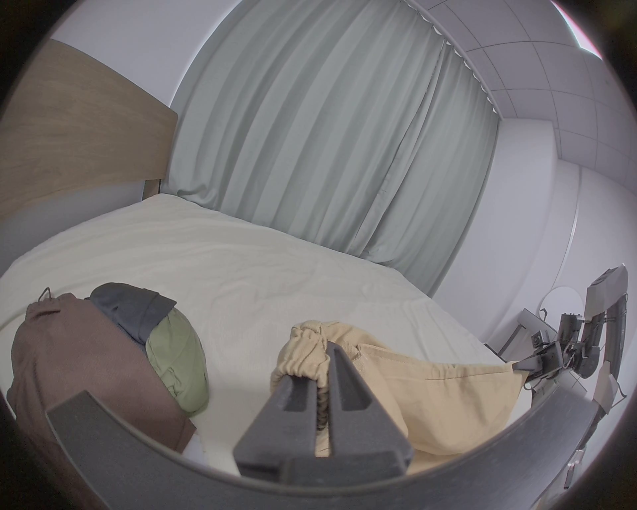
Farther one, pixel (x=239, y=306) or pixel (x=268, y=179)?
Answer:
Pixel (x=268, y=179).
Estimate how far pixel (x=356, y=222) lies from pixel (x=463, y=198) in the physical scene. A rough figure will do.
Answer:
132 centimeters.
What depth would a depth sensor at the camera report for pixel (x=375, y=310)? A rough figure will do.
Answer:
62 centimeters.
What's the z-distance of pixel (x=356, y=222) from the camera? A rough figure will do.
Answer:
130 centimeters.
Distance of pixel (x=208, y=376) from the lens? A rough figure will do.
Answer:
19 centimeters.
